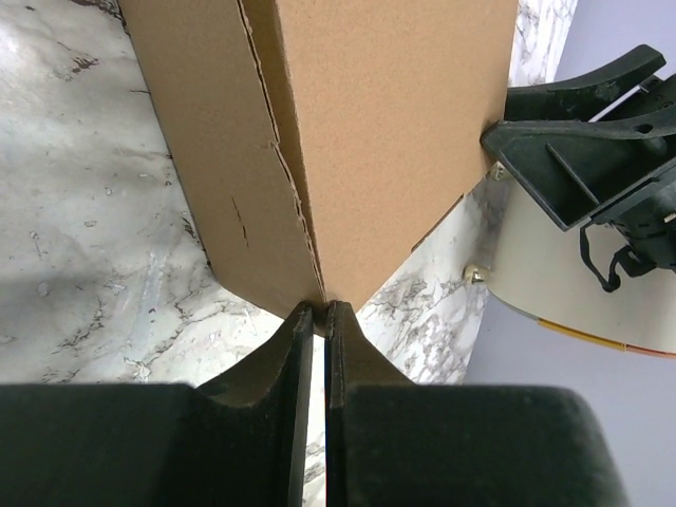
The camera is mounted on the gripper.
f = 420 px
Pixel (271, 265) has a depth from the camera of 0.143 m.
Of the two, pixel (109, 448) and pixel (213, 30), the one nearest the camera is pixel (109, 448).
Between pixel (77, 112) and pixel (166, 218), the distance is 0.045 m.
In this photo, of pixel (6, 353) and pixel (166, 218), the one closer to the camera is pixel (6, 353).
Between pixel (6, 353) and pixel (17, 186), the distance is 0.050 m.
Pixel (109, 448) and pixel (271, 265) sit about 0.114 m from each other.
The distance between the camera and pixel (77, 112) comes out to 0.119 m.
The depth of pixel (17, 186) is 0.112 m.
